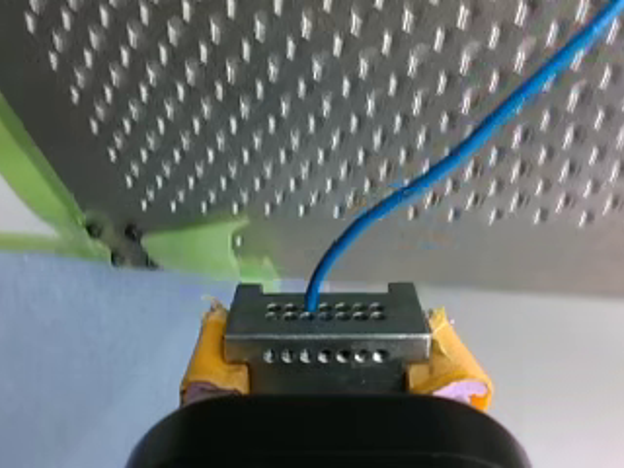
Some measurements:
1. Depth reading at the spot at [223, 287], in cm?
41.9 centimeters
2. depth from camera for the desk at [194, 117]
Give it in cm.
29.3 centimeters
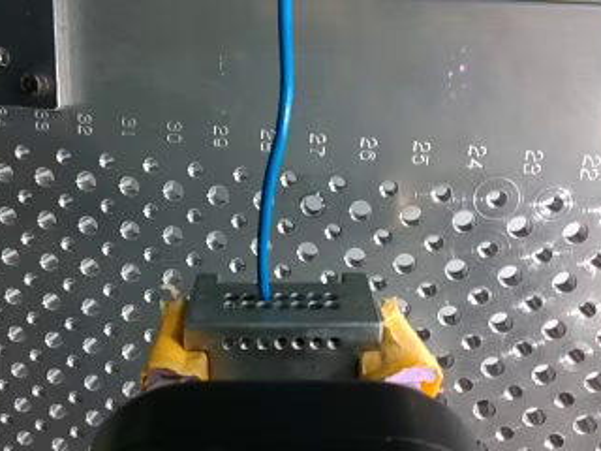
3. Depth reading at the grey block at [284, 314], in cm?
11.8 centimeters
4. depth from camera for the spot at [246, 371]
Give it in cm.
11.8 centimeters
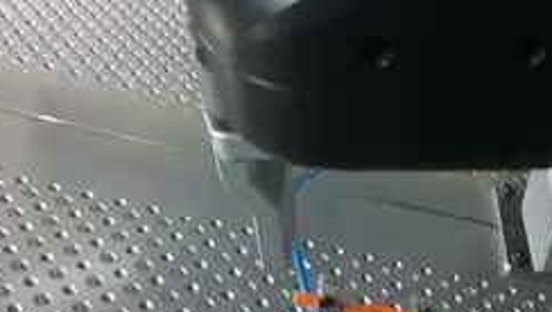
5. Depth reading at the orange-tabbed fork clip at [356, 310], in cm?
17.7 centimeters
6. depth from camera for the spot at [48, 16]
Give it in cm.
63.0 centimeters
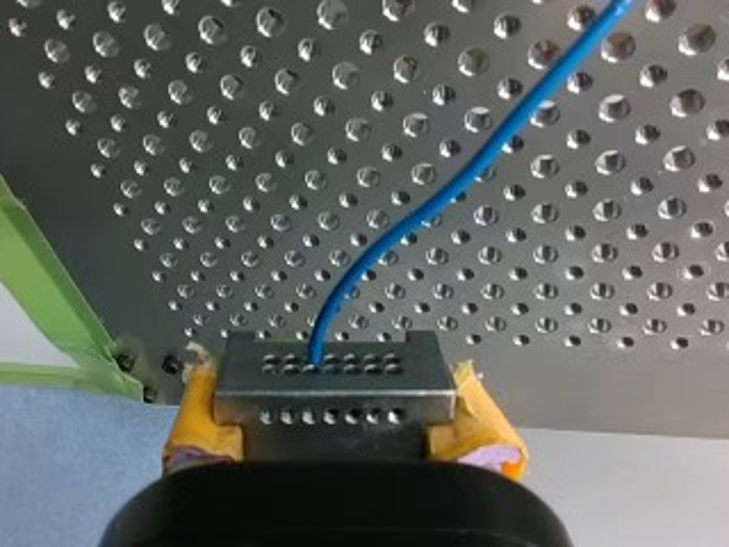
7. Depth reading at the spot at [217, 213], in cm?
28.0 centimeters
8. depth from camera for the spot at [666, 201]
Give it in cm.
24.4 centimeters
